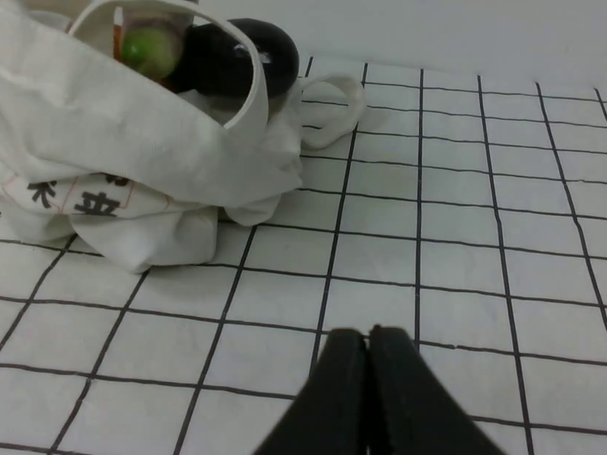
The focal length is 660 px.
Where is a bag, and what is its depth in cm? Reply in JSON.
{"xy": [112, 165], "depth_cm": 29.3}
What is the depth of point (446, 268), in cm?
38.0
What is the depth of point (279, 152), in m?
0.332
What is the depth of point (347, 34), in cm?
58.9
